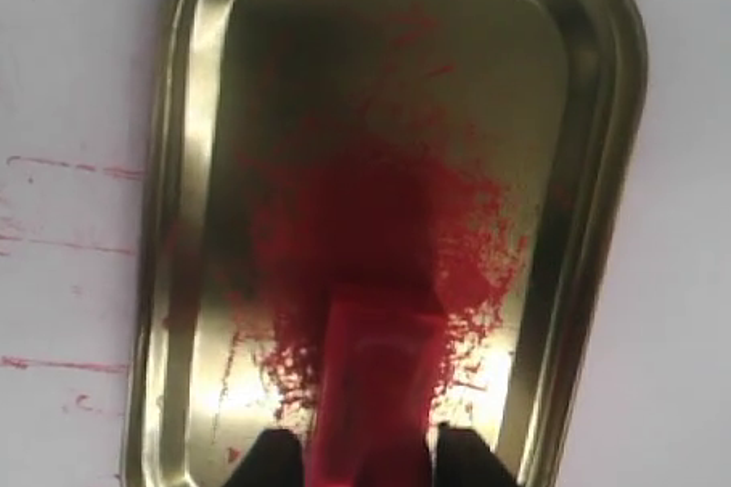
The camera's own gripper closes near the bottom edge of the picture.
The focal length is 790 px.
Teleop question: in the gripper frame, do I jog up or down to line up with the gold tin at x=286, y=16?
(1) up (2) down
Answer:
1
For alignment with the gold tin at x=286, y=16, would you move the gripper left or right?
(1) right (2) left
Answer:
2
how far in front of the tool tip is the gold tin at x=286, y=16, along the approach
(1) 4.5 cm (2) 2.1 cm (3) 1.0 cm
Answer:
1
